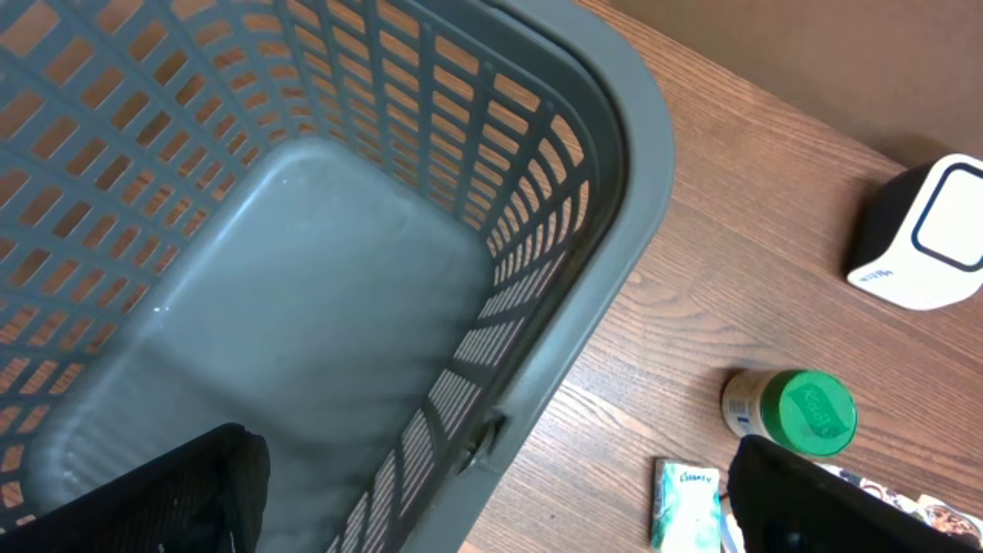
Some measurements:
**Question:** Give the green-lidded jar's coordinates in the camera frame, in inches, with axes x forward, y left, z up.
**Answer:** [15.1, -9.1, -3.9]

**Question:** how far is the small teal packet from the camera along each axis (x forward, y left, z up)? give three numbers in inches.
**Answer:** [16.5, -6.4, -6.9]

